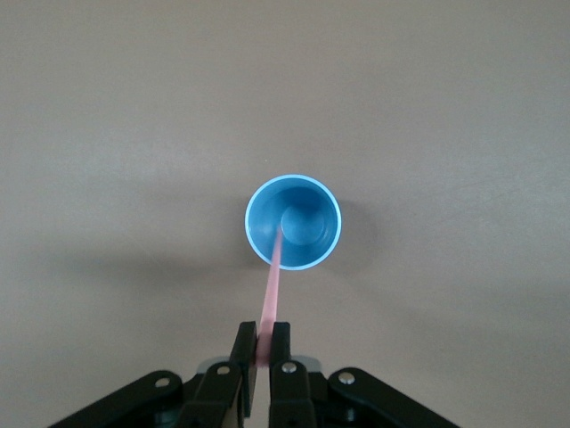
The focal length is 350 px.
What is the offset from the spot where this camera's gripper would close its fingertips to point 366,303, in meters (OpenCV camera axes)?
(0.096, 0.035, 0.208)

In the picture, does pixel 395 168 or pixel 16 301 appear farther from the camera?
pixel 16 301

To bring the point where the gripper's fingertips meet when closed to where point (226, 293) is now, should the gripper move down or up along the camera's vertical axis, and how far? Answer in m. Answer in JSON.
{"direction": "down", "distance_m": 0.029}

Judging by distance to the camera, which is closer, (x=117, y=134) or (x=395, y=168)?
(x=395, y=168)

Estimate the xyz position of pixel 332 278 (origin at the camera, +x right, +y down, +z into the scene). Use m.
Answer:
(0.050, 0.069, 0.377)

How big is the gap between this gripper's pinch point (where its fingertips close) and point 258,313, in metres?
0.230

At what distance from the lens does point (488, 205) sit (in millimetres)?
358

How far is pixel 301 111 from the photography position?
387 millimetres

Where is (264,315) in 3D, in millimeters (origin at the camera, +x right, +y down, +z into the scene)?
(-11, 48, 167)

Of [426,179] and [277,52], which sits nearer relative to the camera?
[426,179]

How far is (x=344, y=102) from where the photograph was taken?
38.0 cm

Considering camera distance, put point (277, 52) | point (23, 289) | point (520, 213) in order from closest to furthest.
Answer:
point (520, 213) < point (277, 52) < point (23, 289)

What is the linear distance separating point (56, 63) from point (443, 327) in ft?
1.820

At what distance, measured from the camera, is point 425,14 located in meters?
0.372

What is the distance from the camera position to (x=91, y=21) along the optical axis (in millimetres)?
425

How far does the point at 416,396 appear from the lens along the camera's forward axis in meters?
0.362

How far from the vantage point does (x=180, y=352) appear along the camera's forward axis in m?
0.398

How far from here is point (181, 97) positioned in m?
0.406

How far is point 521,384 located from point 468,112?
286 millimetres

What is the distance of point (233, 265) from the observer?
0.392 m

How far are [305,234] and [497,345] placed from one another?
0.228 m

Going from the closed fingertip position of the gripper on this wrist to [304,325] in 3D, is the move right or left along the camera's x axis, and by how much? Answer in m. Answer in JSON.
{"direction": "right", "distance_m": 0.029}

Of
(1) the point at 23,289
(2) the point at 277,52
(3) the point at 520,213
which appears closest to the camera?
(3) the point at 520,213

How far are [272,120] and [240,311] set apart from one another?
0.718ft

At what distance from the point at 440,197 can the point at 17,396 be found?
1.830 feet

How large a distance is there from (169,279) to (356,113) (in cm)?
28.5

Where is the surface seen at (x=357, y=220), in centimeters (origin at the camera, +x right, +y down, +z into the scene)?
(7.6, 0.6, 37.5)
